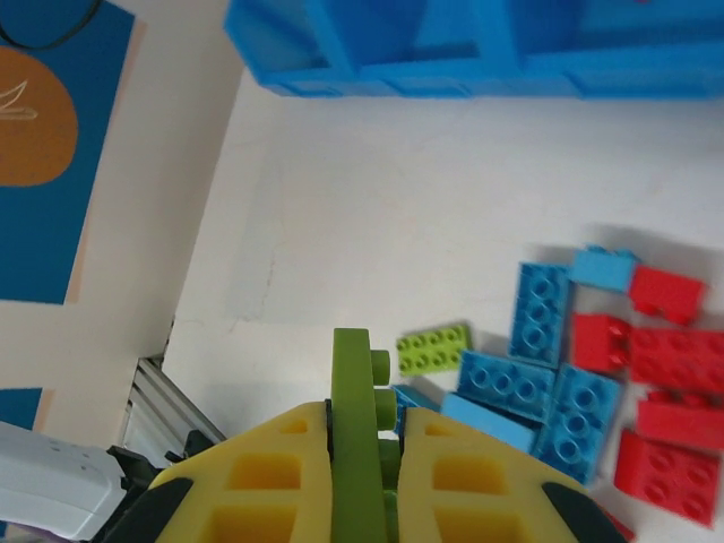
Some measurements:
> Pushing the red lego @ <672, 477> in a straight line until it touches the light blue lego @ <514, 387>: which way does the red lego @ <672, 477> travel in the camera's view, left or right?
left
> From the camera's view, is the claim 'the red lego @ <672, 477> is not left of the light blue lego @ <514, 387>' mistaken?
no
